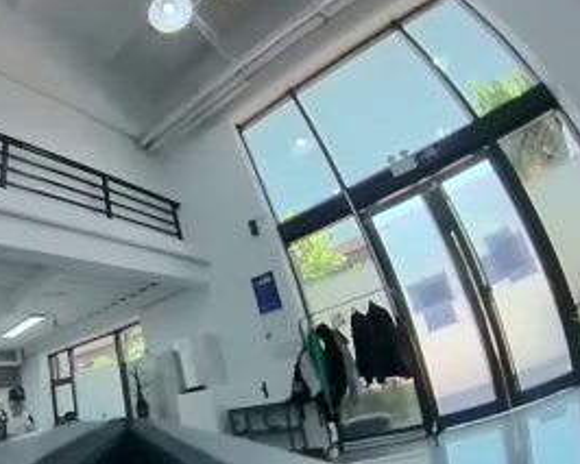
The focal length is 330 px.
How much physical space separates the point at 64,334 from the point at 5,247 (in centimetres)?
401.6

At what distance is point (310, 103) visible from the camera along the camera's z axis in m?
4.579

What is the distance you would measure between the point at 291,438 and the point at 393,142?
3.358 m

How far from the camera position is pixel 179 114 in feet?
14.317

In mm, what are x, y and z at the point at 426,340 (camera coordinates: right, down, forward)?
(1420, 1044, 3457)

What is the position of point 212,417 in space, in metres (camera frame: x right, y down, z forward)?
(-0.686, 1.981, 3.198)

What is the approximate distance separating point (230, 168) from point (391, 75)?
7.766 ft

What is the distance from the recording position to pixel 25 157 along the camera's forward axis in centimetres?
267.5

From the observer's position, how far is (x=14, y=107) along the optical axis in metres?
2.832

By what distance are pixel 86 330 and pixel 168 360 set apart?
2245 millimetres

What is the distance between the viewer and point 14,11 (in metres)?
2.885

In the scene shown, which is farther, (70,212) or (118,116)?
(118,116)

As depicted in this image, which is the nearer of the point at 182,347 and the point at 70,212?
the point at 70,212

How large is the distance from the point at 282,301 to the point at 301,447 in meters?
1.545

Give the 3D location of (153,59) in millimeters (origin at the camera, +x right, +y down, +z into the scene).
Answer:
(-1883, -2748, 4550)

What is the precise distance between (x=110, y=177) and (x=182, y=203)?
1.305 metres

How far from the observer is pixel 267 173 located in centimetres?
455.5

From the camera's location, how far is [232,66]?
418.5 centimetres

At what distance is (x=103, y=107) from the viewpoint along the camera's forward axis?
4.109 m

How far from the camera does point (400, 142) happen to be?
4.012 metres

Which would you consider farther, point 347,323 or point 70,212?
point 347,323
